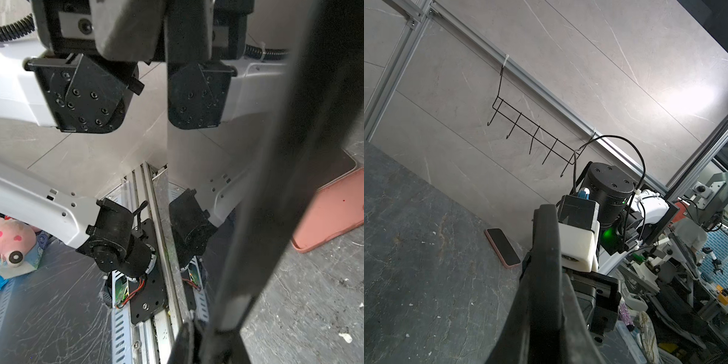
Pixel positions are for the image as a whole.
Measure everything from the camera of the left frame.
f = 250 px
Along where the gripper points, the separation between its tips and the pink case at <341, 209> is 246 mm.
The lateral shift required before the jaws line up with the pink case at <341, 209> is 195 mm right.
